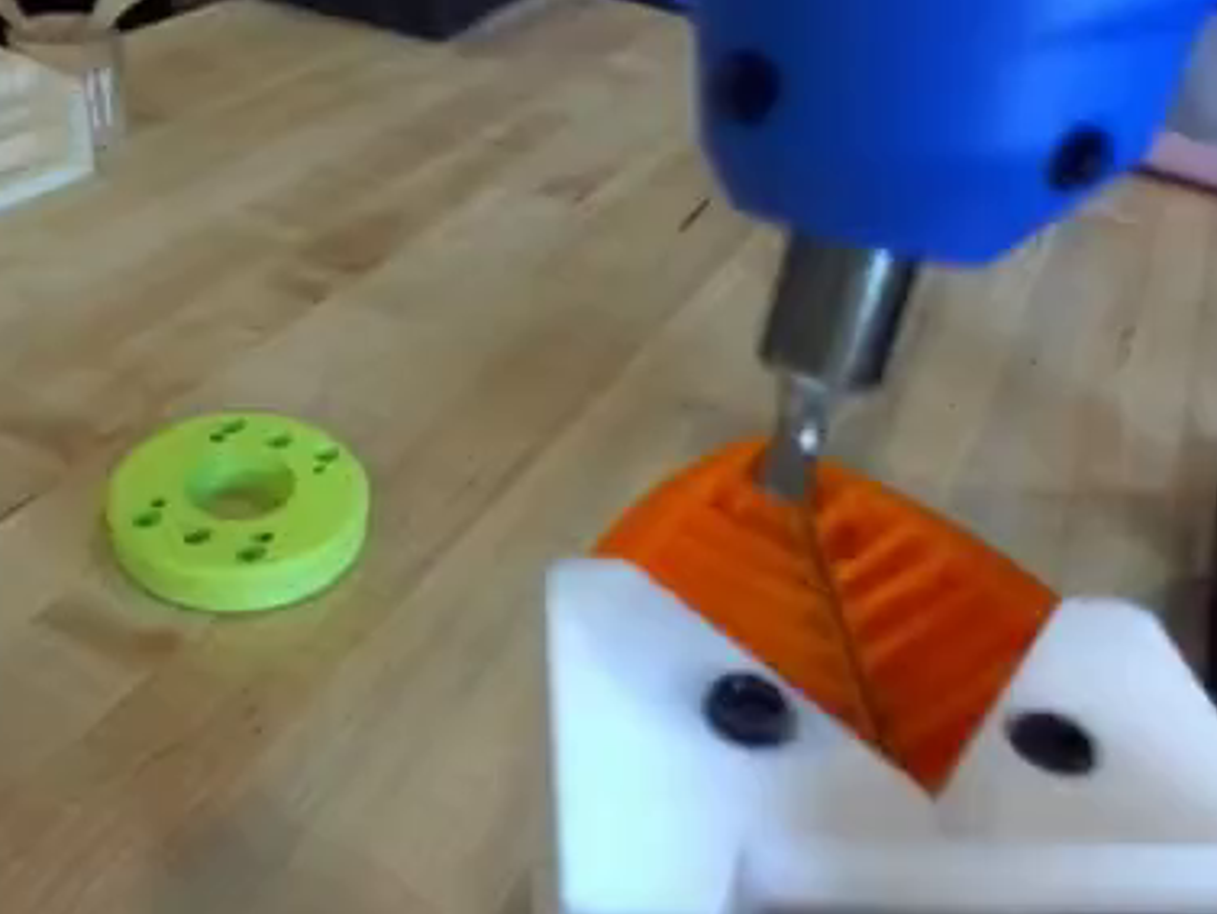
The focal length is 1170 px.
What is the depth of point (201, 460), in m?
0.42
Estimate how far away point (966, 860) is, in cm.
8.5
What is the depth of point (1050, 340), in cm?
58.2
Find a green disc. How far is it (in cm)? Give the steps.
Pixel: (240, 495)
Opposite edges: (104, 513), (366, 513)
Span in the image = 366 − 104 = 262 px
True span ≈ 8.7 cm
Depth = focal length × true span / span in the image = 1170 × 8.7 / 262 = 38.9 cm
